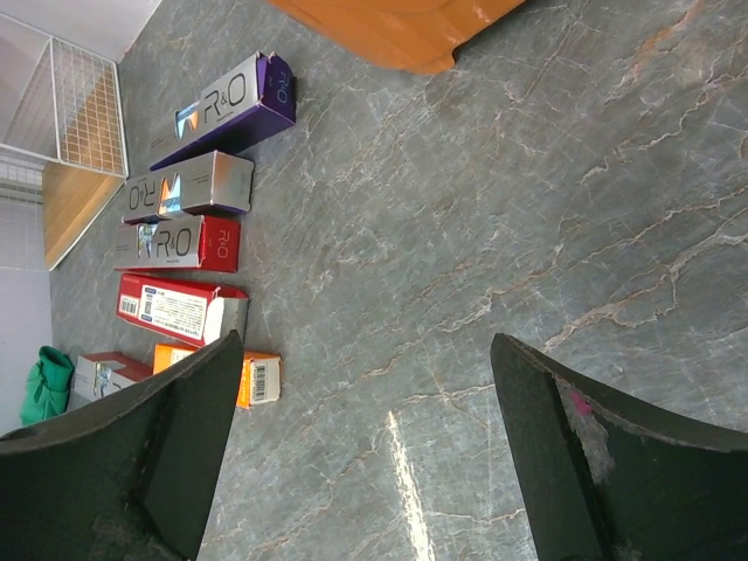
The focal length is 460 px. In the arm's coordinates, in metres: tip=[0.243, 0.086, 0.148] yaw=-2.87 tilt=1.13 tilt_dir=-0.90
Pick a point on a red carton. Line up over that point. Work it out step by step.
Red carton: pixel (193, 312)
Where the gripper would land: (526, 341)
Gap right in the picture ≈ -0.283 m
Gap up in the picture ≈ 0.025 m
Picture right, in the arm's axes = (cos(yaw), sin(yaw)) = (cos(-2.87), sin(-2.87)) = (-0.963, -0.268)
Picture up, in the arm's axes = (-sin(yaw), cos(yaw)) = (0.268, -0.963)
Move = gap right · picture right + gap up · picture up = -0.283 · (-0.963, -0.268) + 0.025 · (0.268, -0.963) = (0.279, 0.052) m
Target = tip + move = (0.243, 0.086) + (0.279, 0.052) = (0.522, 0.138) m
Length of the move = √(0.279² + 0.052²) = 0.284 m
Lined up before moving (within 0.02 m)? 0.284 ≥ 0.02, so no
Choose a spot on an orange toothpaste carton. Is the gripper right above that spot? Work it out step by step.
Orange toothpaste carton: pixel (261, 373)
Where the gripper would land: (526, 341)
Gap right in the picture ≈ -0.206 m
Gap up in the picture ≈ -0.026 m
Picture right, in the arm's axes = (cos(yaw), sin(yaw)) = (cos(-2.87), sin(-2.87)) = (-0.963, -0.268)
Picture up, in the arm's axes = (-sin(yaw), cos(yaw)) = (0.268, -0.963)
Move = gap right · picture right + gap up · picture up = -0.206 · (-0.963, -0.268) + (-0.026) · (0.268, -0.963) = (0.191, 0.080) m
Target = tip + move = (0.243, 0.086) + (0.191, 0.080) = (0.434, 0.166) m
Length of the move = √(0.191² + 0.080²) = 0.207 m
Lined up (within 0.02 m)? 0.207 ≥ 0.02, so no
